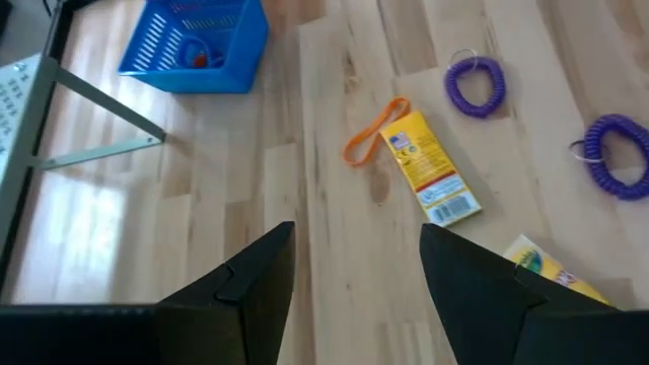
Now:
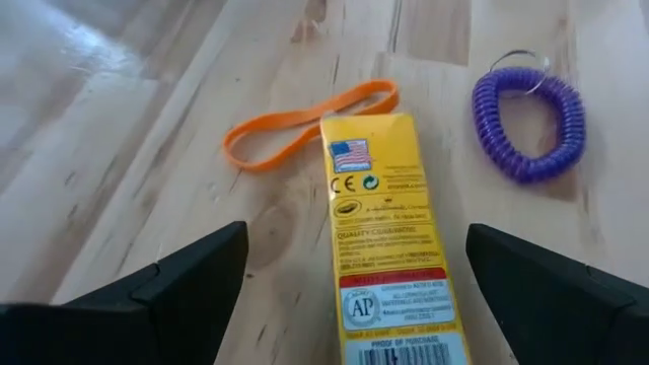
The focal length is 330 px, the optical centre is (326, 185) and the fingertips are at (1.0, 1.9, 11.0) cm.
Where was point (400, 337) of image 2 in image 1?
[445, 200]
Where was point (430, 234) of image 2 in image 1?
[444, 158]
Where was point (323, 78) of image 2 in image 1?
[370, 106]
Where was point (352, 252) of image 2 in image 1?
[416, 178]
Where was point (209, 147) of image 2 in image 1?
[335, 162]
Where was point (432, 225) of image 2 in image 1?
[444, 155]
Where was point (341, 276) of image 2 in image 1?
[415, 189]
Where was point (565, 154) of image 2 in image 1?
[496, 96]
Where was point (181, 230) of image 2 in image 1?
[343, 201]
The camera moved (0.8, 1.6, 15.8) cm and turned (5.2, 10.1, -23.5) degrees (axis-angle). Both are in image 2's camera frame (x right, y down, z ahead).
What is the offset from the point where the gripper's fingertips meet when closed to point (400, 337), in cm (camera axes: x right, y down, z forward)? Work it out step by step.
Match in image 1: (445, 200)
Lens distortion: small
Corrected for the turn = (445, 200) rotated by (-5.2, -10.1, 23.5) degrees = (364, 262)
Shift in y = 262 - 337 = -75 px
Pixels from centre = 262 - 185 = 77 px
Depth = (focal length * move down - pixels from centre * move ahead) / shift = (330 * 1.6 - 77 * 15.8) / (-75) = (528 - 1216.6) / (-75) = -688.6 / (-75) = 9.2 cm
Right of the camera = (x - centre x) * depth / focal length = (400 - 326) * 9.2 / 330 = 2.1 cm
Down from the camera = (y - centre y) * depth / focal length = (337 - 185) * 9.2 / 330 = 4.2 cm
From the fingertips = (right, down, depth) - fingertips = (2.1, 4.2, 9.2) - (1.0, 1.9, 11.0) = (1.1, 2.3, -1.8) cm
Would the fingertips close on that exact spot? maybe
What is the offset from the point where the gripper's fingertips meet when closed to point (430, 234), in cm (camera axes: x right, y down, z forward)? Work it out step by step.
Match in image 1: (444, 158)
Lens distortion: small
Corrected for the turn = (444, 158) rotated by (-5.2, -10.1, 23.5) degrees = (378, 223)
Shift in x = 378 - 430 = -52 px
Pixels from centre = 378 - 326 = 52 px
Depth = (focal length * move right - pixels from centre * move ahead) / shift = (330 * 0.8 - 52 * 15.8) / (-52) = (264 - 821.6) / (-52) = -557.6 / (-52) = 10.7 cm
Right of the camera = (x - centre x) * depth / focal length = (430 - 326) * 10.7 / 330 = 3.4 cm
Down from the camera = (y - centre y) * depth / focal length = (234 - 185) * 10.7 / 330 = 1.6 cm
From the fingertips = (right, down, depth) - fingertips = (3.4, 1.6, 10.7) - (1.0, 1.9, 11.0) = (2.4, -0.3, -0.3) cm
Would the fingertips close on that exact spot? maybe
